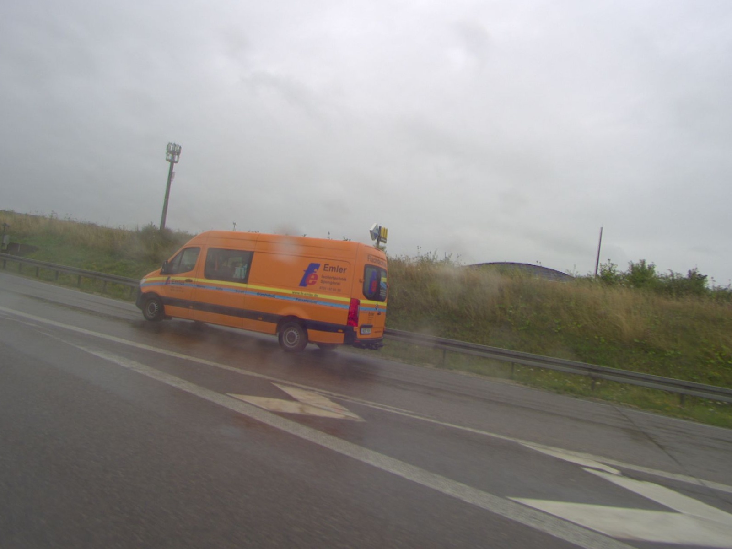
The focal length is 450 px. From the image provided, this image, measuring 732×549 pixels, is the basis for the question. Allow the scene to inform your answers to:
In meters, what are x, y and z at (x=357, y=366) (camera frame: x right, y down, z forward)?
(-0.18, 1.85, 9.37)

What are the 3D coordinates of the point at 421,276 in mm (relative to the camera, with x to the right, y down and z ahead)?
(2430, 80, 19768)

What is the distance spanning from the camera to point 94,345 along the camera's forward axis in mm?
7096

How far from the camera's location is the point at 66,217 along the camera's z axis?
1366 inches

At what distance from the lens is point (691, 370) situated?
14.0m

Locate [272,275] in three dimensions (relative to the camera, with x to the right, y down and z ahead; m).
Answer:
(-2.18, 0.02, 10.58)

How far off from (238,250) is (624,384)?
11892mm

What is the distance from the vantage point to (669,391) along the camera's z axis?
1304 centimetres

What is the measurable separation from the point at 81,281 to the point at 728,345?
2620 cm

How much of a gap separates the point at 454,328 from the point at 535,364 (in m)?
5.00

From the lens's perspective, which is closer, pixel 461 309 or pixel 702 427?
pixel 702 427

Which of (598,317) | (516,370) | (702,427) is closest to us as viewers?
(702,427)

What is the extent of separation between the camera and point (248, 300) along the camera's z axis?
10.7 m

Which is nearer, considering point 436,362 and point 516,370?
point 436,362

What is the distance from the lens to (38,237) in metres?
33.6

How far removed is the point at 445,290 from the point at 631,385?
7.23m

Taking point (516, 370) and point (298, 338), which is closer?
point (298, 338)

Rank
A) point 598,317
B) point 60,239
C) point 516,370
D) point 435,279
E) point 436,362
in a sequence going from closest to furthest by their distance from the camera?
point 436,362, point 516,370, point 598,317, point 435,279, point 60,239

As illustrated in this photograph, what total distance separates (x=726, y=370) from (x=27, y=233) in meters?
42.8

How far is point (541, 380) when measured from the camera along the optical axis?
12266 millimetres

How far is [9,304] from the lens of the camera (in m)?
10.7

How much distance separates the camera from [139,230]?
1183 inches

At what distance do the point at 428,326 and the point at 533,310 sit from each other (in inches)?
158
